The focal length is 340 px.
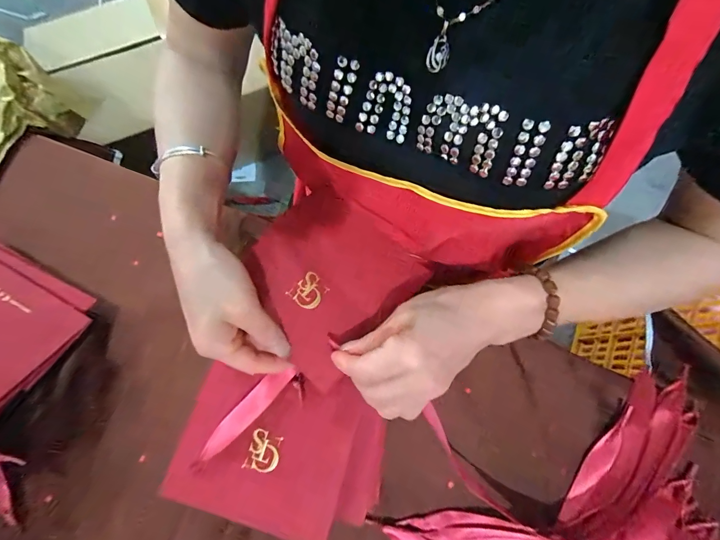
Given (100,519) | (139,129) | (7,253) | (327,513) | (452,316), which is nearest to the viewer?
(452,316)

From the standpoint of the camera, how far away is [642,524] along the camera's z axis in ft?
0.916

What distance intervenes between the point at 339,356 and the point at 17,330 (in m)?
0.328

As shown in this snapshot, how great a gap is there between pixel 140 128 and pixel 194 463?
700mm

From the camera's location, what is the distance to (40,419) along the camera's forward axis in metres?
0.313

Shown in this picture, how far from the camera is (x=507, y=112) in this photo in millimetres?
160

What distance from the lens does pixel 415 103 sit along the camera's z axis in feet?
0.605

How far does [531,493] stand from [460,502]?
0.208 ft

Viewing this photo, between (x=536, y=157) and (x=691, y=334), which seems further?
(x=691, y=334)

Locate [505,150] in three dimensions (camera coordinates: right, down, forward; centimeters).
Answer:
(7.0, -5.8, 16.6)

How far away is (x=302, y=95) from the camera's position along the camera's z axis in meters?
0.192

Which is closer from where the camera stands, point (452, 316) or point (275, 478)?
point (452, 316)

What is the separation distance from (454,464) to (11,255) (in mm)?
492

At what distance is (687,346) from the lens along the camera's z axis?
1.642 ft

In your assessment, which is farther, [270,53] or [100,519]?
[100,519]

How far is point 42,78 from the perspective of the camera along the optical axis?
0.448m

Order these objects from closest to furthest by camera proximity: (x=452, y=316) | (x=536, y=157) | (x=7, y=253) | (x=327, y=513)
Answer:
(x=536, y=157) → (x=452, y=316) → (x=327, y=513) → (x=7, y=253)

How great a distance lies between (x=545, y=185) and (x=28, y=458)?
1.505ft

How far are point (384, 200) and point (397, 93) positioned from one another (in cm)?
11.9

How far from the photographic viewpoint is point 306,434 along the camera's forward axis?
0.284 m

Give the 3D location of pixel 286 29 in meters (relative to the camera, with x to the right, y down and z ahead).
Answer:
(-0.038, -0.124, 0.177)

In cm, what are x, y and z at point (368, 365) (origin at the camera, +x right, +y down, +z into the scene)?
(0.5, 6.3, 22.7)

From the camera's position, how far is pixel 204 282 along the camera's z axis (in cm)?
23.4
